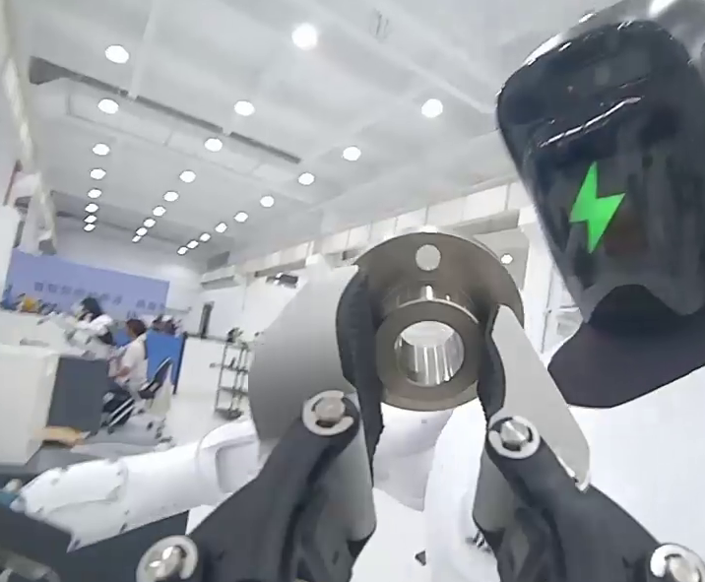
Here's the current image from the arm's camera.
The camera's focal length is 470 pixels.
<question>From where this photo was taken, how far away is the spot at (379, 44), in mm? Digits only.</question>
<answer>6043</answer>
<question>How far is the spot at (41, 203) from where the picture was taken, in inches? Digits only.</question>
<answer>338.0</answer>
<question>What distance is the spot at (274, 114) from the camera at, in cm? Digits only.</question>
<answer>766.8</answer>
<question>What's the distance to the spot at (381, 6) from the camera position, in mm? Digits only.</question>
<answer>5559</answer>
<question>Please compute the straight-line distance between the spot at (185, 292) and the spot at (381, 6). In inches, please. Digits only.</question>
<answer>235.5</answer>
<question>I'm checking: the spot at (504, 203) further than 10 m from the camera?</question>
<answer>no</answer>
